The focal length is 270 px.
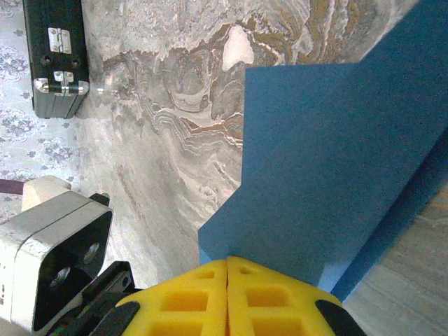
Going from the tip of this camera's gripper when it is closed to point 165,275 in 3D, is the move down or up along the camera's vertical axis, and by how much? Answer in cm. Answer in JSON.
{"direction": "down", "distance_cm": 4.7}

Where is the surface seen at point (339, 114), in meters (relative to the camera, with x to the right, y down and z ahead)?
(0.028, -0.013, 0.066)

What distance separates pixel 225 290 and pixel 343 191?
38mm

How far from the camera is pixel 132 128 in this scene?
0.798ft

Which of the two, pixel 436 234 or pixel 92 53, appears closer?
pixel 436 234

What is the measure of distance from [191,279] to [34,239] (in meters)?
0.06

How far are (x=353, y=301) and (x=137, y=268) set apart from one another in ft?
0.78

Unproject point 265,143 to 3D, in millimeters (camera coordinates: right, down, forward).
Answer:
(15, -10, 103)

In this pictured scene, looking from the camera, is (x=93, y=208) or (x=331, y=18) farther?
(x=93, y=208)

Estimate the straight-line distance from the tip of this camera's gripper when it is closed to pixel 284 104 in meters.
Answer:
0.06

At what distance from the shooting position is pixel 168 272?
0.20 meters

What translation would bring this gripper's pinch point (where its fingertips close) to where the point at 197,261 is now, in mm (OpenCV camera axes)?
(-17, 20, 70)

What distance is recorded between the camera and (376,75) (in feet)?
0.20

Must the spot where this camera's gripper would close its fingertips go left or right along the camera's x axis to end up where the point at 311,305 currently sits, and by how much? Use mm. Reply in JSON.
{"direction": "right", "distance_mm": 18}

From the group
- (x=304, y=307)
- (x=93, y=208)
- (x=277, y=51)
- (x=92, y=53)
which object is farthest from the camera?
(x=92, y=53)

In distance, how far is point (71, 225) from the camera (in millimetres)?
105

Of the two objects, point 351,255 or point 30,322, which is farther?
point 30,322

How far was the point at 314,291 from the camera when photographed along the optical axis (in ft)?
0.22

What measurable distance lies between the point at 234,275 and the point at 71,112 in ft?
1.67

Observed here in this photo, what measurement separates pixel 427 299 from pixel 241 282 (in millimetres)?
45

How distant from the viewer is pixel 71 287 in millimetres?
119

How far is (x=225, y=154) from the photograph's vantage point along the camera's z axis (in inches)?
5.11

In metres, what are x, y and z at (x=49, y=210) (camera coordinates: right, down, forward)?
(-0.070, 0.017, 0.108)

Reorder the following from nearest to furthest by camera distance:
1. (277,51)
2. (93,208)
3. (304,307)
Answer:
1. (304,307)
2. (277,51)
3. (93,208)

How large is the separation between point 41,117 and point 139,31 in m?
0.40

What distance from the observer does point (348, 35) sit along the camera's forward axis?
76 mm

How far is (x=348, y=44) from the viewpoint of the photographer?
76 millimetres
